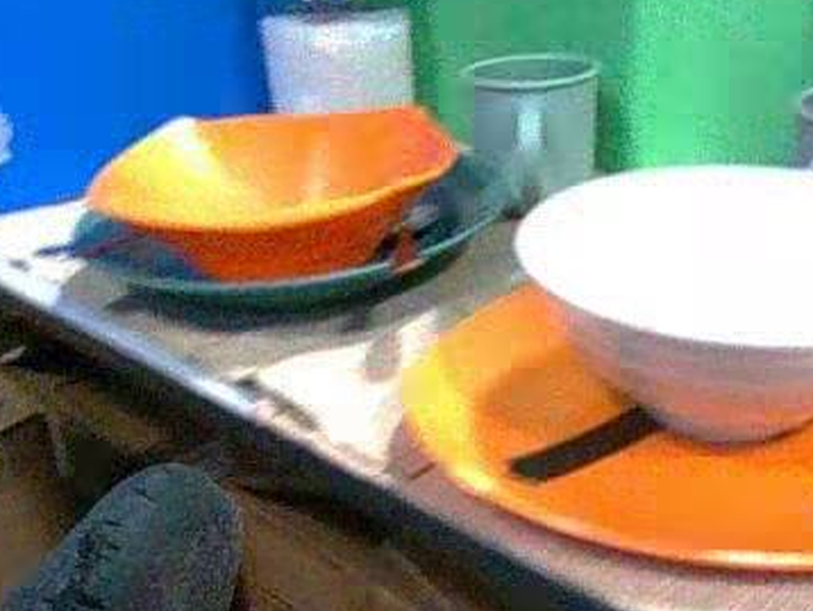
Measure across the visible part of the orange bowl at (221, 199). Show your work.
Physical span: about 15.9 cm
Opposite edges: (92, 206), (420, 189)
Span in the image = sqrt((420 - 92)^2 + (206 - 189)^2) = 328 px
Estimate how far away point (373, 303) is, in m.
0.458
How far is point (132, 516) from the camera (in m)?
0.082
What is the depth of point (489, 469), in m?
0.320
